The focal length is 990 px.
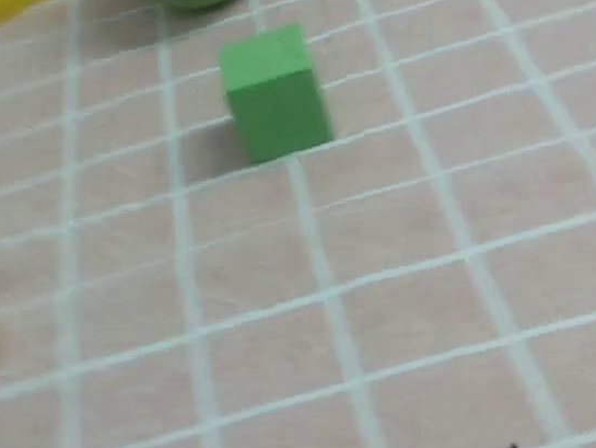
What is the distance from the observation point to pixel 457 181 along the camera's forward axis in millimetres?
351

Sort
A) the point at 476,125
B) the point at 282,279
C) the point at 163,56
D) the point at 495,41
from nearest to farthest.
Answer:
the point at 282,279 → the point at 476,125 → the point at 495,41 → the point at 163,56

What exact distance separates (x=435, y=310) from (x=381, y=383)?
0.102ft

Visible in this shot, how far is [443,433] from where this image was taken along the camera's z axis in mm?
276

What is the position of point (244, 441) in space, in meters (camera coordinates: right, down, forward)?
(-0.016, 0.065, 0.293)

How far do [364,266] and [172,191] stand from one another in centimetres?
9.8

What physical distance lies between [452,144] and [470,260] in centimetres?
6.1

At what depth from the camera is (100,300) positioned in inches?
14.10

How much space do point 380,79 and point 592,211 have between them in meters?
0.119

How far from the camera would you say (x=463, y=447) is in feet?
0.887

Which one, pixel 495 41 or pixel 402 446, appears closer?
pixel 402 446

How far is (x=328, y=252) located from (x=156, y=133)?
0.121m

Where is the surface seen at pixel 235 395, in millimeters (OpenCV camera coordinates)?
(-19, 54, 307)

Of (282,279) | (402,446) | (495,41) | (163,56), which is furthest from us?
(163,56)

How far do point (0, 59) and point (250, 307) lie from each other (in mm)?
256

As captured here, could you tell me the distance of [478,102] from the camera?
1.249 ft

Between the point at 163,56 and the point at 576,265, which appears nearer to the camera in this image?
the point at 576,265

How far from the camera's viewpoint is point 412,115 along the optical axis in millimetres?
386

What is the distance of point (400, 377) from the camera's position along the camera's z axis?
0.966 feet

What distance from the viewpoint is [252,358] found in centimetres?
31.7

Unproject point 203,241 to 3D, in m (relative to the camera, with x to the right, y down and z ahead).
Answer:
(-0.035, 0.006, 0.366)

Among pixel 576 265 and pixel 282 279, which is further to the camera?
pixel 282 279

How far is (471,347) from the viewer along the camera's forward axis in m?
0.295
